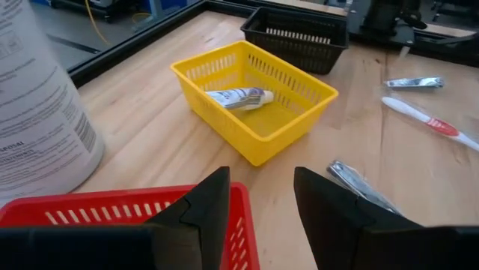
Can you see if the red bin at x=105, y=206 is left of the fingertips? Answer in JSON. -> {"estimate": true}
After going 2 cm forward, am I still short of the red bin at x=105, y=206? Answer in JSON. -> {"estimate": true}
